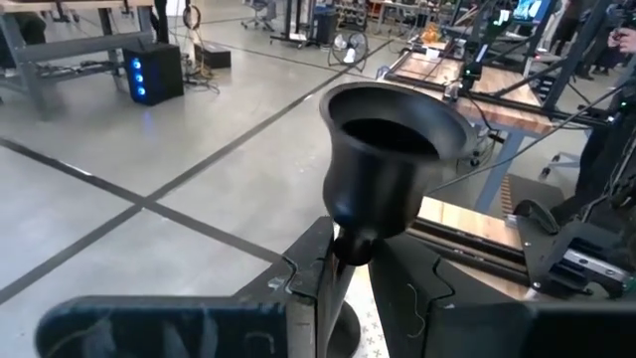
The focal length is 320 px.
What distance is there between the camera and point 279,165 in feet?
8.063

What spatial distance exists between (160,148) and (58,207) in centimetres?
82.5

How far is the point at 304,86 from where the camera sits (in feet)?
13.374

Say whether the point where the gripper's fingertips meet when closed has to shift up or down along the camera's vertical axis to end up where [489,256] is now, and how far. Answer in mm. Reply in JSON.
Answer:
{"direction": "down", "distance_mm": 116}

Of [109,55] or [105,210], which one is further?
[109,55]

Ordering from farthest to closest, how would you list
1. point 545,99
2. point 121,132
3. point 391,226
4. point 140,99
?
point 140,99 > point 121,132 > point 545,99 > point 391,226

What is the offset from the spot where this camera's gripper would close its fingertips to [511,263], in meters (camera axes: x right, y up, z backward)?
(0.336, -0.127, -0.468)

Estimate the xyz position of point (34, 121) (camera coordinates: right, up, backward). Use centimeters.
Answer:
(-230.2, 48.6, -256.4)

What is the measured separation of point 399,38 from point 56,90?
506.7 centimetres

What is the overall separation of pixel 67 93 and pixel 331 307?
397.9 centimetres

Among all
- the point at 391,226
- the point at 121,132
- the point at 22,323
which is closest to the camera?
the point at 391,226

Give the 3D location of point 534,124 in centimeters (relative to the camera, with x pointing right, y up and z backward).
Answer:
(89.4, 24.0, -133.3)

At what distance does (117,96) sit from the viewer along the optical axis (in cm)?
318.0

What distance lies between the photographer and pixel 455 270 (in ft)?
0.222

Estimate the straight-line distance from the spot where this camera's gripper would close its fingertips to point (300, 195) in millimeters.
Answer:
2063

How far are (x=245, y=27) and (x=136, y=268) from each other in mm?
5399

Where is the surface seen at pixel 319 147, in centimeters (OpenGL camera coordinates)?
(-0.6, 29.6, -276.6)

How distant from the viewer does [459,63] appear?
2.031 metres

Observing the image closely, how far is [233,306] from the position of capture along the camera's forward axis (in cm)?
3.5

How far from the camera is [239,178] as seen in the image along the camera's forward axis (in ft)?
7.397

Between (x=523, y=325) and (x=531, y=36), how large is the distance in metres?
2.767

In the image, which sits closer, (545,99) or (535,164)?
(545,99)

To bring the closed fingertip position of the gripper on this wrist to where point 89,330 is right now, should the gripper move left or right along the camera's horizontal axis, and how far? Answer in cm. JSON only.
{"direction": "left", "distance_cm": 3.5}

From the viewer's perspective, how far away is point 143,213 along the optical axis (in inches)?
72.19

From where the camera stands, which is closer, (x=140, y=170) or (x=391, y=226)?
(x=391, y=226)

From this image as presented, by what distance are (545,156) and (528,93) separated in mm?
1607

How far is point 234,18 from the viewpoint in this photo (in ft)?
18.765
